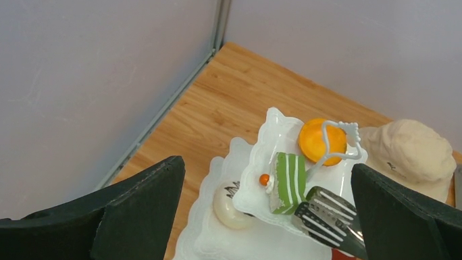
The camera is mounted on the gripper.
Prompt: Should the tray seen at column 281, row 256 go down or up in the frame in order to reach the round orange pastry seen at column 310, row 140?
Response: Up.

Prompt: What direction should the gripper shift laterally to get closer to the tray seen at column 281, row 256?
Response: Right.

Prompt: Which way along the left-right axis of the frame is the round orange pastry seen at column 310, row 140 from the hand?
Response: Right.

